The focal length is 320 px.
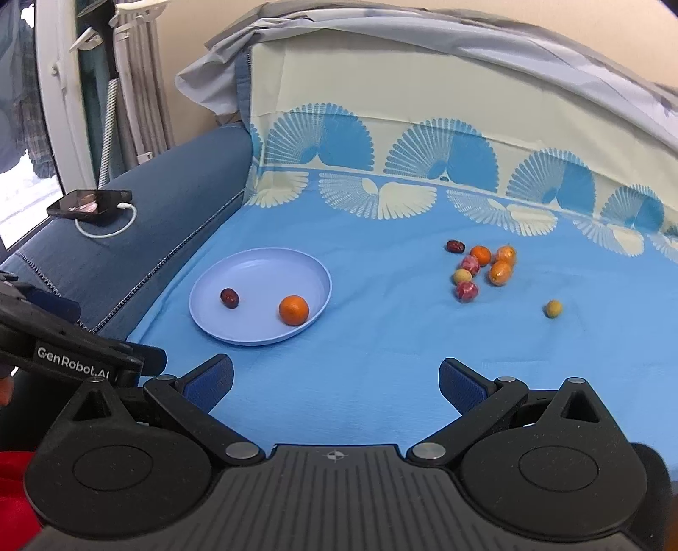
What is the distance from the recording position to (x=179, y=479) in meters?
0.044

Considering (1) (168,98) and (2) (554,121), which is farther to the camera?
(1) (168,98)

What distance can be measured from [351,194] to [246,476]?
0.686 m

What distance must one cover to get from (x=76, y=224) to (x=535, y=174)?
0.918m

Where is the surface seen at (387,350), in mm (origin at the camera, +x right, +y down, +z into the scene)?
(60, 79, 367)

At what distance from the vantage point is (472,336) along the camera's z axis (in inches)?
14.78

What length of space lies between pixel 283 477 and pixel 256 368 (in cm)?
31.5

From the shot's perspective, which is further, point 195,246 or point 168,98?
point 168,98

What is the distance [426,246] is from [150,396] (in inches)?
20.45

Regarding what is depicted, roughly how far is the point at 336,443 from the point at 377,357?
11.7cm

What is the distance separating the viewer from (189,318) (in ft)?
1.326

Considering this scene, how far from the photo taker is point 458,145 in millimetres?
650

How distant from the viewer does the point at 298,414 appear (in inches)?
11.95

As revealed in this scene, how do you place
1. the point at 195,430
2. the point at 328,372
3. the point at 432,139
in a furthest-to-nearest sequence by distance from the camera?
the point at 432,139 > the point at 328,372 > the point at 195,430

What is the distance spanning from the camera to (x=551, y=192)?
2.087 ft

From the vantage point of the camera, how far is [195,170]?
536 mm

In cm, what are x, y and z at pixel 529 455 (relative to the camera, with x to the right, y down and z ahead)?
(3.9, 3.5, 4.9)

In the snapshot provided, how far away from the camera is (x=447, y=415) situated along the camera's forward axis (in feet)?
0.965

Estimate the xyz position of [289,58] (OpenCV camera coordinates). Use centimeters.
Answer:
(-11.7, -55.2, 62.7)

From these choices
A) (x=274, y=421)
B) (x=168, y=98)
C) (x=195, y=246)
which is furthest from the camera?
(x=168, y=98)

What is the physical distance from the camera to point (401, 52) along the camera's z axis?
575 millimetres

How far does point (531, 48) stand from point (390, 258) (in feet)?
2.051
